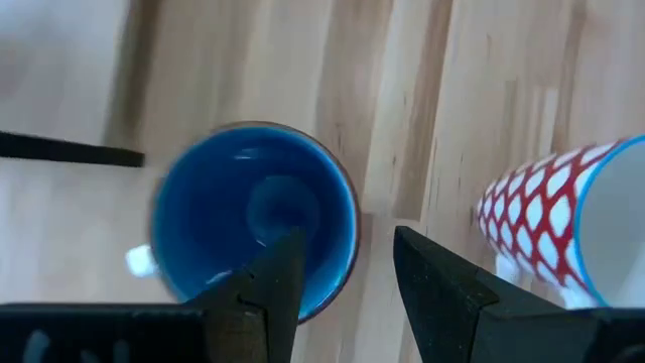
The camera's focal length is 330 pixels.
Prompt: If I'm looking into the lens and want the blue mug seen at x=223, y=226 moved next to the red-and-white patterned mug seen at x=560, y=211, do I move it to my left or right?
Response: Left

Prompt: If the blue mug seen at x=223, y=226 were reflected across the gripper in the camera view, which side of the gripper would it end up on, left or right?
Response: Right

